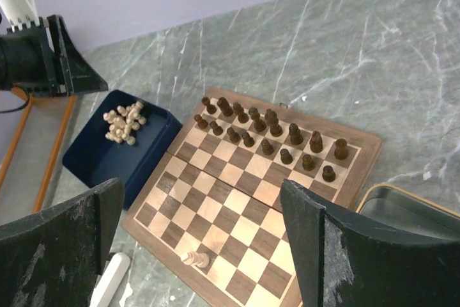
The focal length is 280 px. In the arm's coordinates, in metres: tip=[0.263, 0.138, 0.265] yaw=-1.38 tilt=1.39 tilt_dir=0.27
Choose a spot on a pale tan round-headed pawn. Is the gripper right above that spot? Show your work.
Pale tan round-headed pawn: pixel (192, 258)
Where the gripper would land: (286, 255)
Error right in the image ~ -0.100 m
Error up in the image ~ -0.006 m
Image right, in the arm's axes = (cos(yaw), sin(yaw)) = (cos(-1.38), sin(-1.38)) = (0.190, -0.982)
Image up, in the arm's axes = (-sin(yaw), cos(yaw)) = (0.982, 0.190)
Move = error right * image right + error up * image up = -0.100 * (0.190, -0.982) + (-0.006) * (0.982, 0.190) = (-0.025, 0.097) m
Target = tip + move = (0.263, 0.138) + (-0.025, 0.097) = (0.238, 0.235) m
Distance to move = sqrt((-0.025)**2 + 0.097**2) = 0.100 m
Lined up (within 0.02 m)? 0.100 >= 0.02, so no
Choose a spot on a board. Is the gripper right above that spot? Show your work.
Board: pixel (206, 209)
Where the gripper would land: (286, 255)
Error right in the image ~ -0.102 m
Error up in the image ~ 0.067 m
Image right, in the arm's axes = (cos(yaw), sin(yaw)) = (cos(-1.38), sin(-1.38)) = (0.190, -0.982)
Image up, in the arm's axes = (-sin(yaw), cos(yaw)) = (0.982, 0.190)
Move = error right * image right + error up * image up = -0.102 * (0.190, -0.982) + 0.067 * (0.982, 0.190) = (0.046, 0.113) m
Target = tip + move = (0.263, 0.138) + (0.046, 0.113) = (0.309, 0.251) m
Distance to move = sqrt(0.046**2 + 0.113**2) = 0.122 m
Lined up (within 0.02 m)? 0.122 >= 0.02, so no
